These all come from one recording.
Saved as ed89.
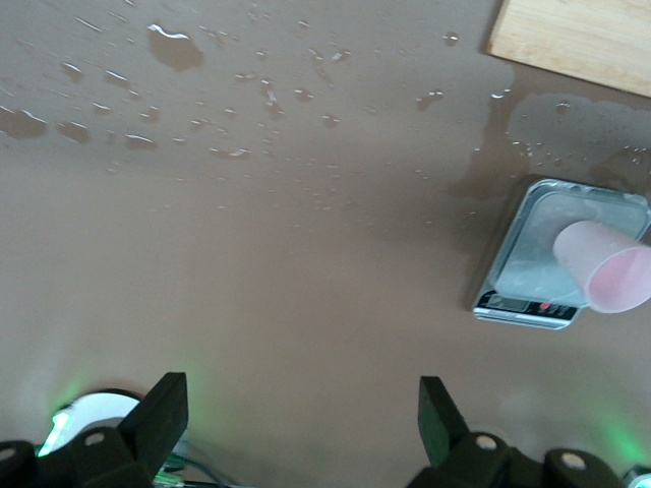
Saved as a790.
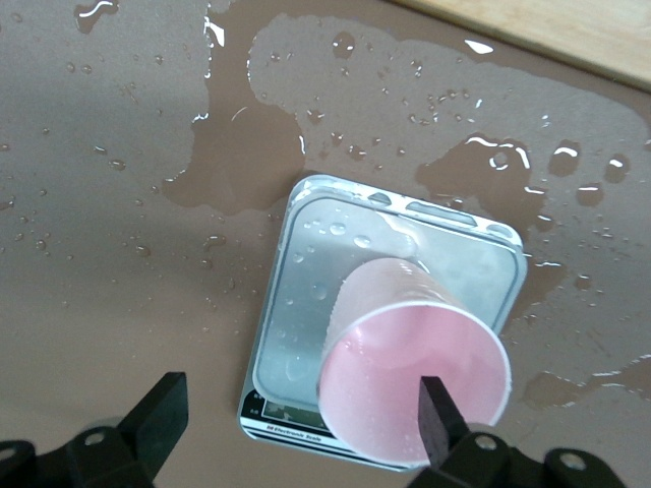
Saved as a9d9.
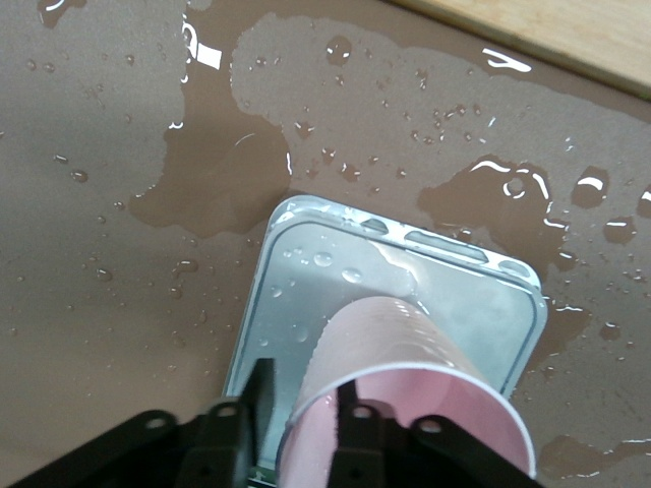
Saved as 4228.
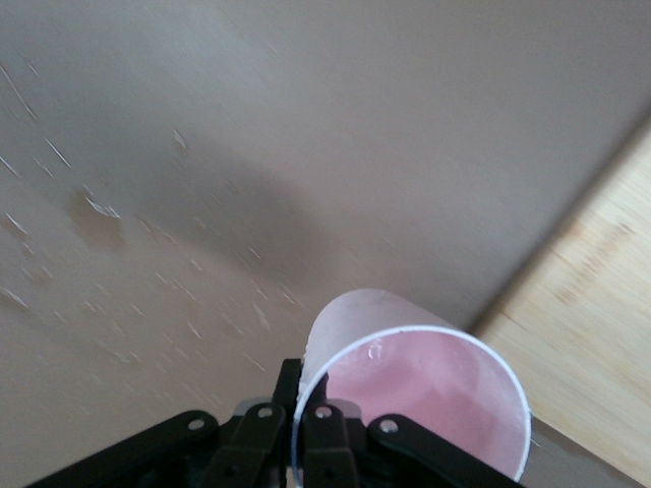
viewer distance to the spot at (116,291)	31.9 centimetres
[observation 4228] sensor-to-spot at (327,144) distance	28.3 centimetres
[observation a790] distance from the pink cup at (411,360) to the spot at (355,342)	3.5 centimetres
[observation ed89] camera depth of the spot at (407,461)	73.3 centimetres
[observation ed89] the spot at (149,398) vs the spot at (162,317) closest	the spot at (149,398)
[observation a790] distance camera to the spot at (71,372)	30.4 centimetres
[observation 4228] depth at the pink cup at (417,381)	18.7 centimetres
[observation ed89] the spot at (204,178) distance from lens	45.0 centimetres
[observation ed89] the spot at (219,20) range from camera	37.0 centimetres
